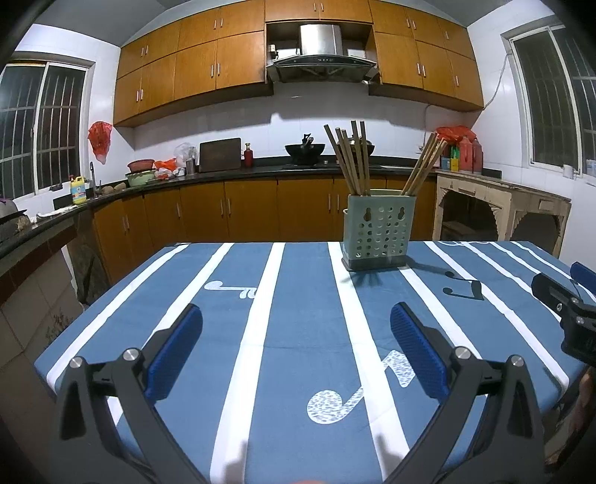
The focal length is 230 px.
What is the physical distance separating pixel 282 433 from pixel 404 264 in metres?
0.39

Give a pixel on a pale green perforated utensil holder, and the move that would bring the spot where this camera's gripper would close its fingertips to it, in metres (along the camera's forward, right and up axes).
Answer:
(378,231), offset (0.274, 0.150, 0.056)

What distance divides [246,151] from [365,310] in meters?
1.95

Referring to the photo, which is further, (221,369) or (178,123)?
(178,123)

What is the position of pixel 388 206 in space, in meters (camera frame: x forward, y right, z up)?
(0.382, 0.163, 0.064)

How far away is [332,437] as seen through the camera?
0.455 feet

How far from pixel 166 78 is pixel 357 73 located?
1.70 meters

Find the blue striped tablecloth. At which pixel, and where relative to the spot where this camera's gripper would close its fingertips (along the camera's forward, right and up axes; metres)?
(291, 335), offset (0.140, -0.008, -0.081)

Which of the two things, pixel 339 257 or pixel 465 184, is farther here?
pixel 465 184

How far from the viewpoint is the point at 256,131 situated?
192.7 cm

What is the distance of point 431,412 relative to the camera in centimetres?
14.2

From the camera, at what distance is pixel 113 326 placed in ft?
0.82

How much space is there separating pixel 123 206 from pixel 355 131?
1.75 m

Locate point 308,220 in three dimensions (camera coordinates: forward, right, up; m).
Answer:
(1.618, 0.076, 0.158)

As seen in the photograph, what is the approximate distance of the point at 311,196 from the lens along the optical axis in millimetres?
1552

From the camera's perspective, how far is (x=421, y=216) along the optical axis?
5.092 feet

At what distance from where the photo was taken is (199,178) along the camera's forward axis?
5.035 feet

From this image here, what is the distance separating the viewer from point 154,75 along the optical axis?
1378 millimetres
